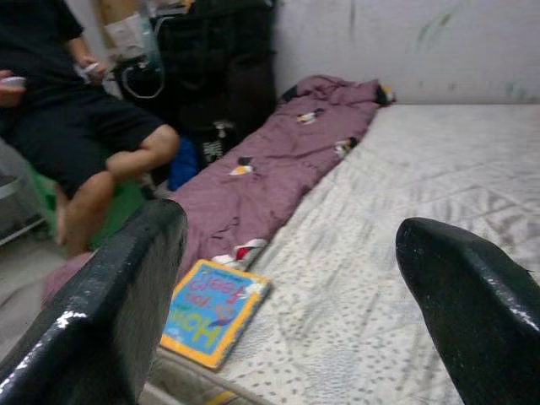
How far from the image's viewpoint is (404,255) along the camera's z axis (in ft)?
0.325

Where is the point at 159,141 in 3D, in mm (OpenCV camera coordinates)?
(-402, -220, 1213)

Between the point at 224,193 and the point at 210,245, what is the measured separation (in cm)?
24.1

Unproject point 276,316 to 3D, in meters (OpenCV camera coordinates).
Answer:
(0.007, 0.192, 0.576)

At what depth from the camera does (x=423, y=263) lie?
88mm

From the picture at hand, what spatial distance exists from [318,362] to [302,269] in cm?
20.1

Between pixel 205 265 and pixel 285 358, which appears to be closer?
pixel 285 358

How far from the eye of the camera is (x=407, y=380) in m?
0.445

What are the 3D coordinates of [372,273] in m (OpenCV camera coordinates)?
(0.183, 0.128, 0.621)

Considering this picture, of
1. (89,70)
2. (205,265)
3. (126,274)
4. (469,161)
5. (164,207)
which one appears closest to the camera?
(126,274)

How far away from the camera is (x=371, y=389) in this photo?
0.443 meters

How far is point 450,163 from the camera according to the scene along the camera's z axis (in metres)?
0.922

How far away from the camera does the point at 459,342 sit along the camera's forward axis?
0.240ft

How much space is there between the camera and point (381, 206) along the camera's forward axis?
0.799 metres

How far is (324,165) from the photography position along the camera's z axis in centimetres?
99.6

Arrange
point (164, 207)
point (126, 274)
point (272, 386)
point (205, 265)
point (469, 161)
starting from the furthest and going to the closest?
point (469, 161), point (205, 265), point (272, 386), point (164, 207), point (126, 274)

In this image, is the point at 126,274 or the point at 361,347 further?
the point at 361,347

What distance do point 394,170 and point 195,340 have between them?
0.677 metres

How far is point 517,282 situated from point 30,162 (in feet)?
4.146

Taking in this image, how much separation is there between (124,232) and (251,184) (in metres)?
0.873

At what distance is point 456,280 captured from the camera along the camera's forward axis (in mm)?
74

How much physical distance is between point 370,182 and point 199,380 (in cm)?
63.1
